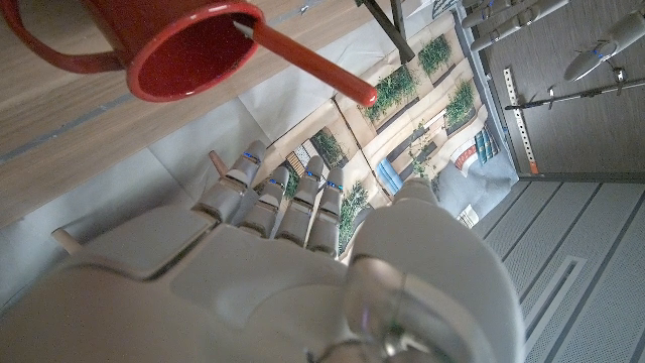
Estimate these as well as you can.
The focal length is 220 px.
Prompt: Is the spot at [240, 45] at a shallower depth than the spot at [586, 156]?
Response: yes

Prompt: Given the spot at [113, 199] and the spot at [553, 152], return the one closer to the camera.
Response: spot at [113, 199]

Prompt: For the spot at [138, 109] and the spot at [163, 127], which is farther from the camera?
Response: spot at [163, 127]

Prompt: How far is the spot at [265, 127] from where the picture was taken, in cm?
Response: 60.0

